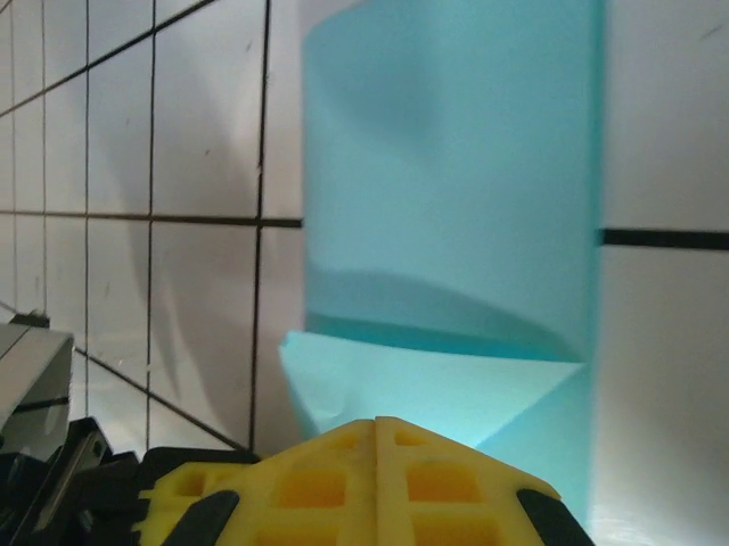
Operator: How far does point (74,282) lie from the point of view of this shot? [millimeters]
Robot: around 334 mm
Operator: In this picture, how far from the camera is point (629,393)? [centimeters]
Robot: around 9.9 cm
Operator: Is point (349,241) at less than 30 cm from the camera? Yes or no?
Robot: yes
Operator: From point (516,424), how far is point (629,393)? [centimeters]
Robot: around 2.9 cm
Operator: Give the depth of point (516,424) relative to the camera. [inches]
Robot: around 4.6 in
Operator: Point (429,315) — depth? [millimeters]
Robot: around 132 mm
